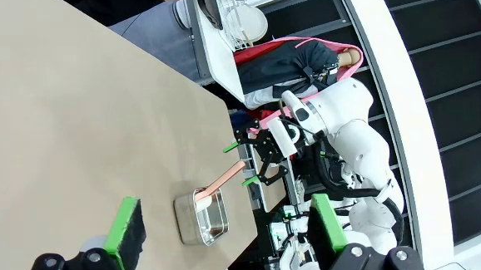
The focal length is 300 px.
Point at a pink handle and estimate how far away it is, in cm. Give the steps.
Location: (240, 164)
Endpoints: (195, 200), (244, 162)
Span in pixels = sqrt((244 - 195)^2 + (200 - 162)^2) = 62 px
True span: about 13.6 cm
Depth = focal length * true span / span in pixels = 300 * 13.6 / 62 = 65.8 cm
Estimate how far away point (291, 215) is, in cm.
235.2
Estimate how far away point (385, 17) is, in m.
4.329
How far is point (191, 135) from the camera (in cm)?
84.5
